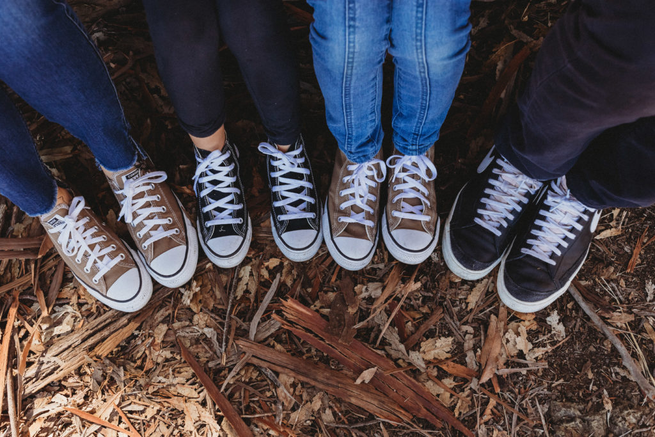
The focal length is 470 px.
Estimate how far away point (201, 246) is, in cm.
77.6
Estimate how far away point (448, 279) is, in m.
0.760
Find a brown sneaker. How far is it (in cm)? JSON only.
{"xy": [156, 223], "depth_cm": 73.6}
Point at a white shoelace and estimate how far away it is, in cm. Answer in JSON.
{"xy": [556, 222], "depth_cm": 71.9}
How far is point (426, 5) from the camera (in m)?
0.510
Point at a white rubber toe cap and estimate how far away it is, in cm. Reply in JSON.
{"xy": [353, 247], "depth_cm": 71.8}
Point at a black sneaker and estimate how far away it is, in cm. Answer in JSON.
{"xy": [547, 251], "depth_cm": 71.9}
